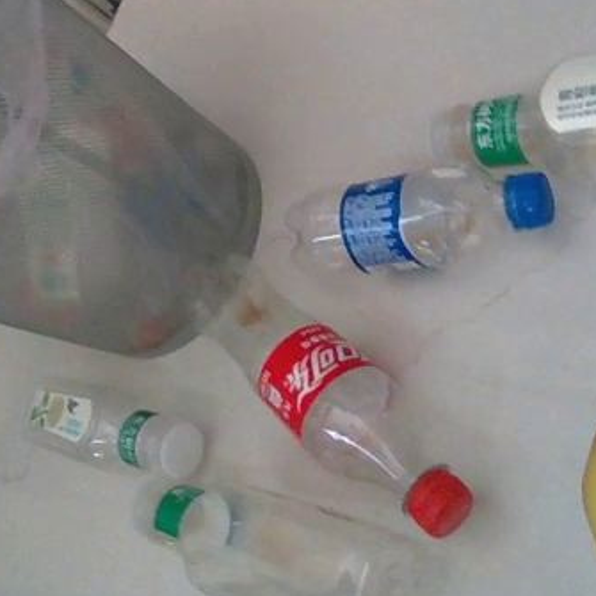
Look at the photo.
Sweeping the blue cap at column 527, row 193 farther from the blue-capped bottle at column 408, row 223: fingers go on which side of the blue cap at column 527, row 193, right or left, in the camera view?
Left.
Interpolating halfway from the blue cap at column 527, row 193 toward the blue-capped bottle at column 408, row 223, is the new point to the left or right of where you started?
Left.
